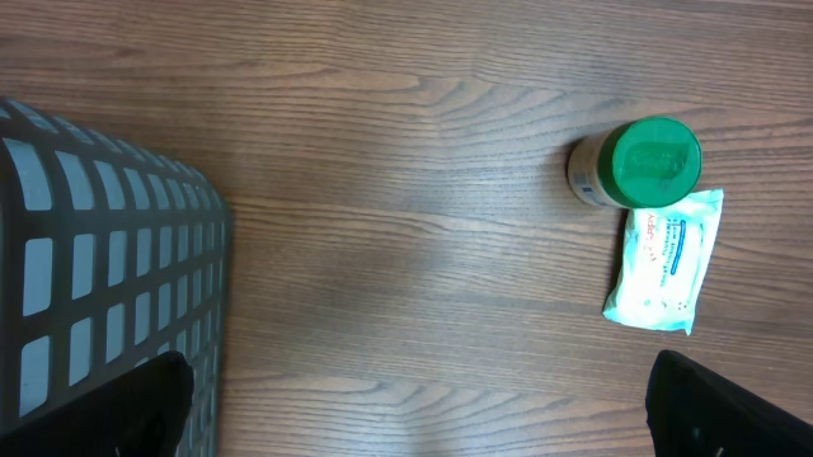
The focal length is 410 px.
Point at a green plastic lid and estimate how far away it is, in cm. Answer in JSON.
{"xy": [651, 158], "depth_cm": 29.1}
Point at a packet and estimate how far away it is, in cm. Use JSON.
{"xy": [670, 234], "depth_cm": 35.3}
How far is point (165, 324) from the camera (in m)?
0.24
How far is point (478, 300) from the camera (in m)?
0.39
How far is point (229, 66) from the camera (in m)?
0.37
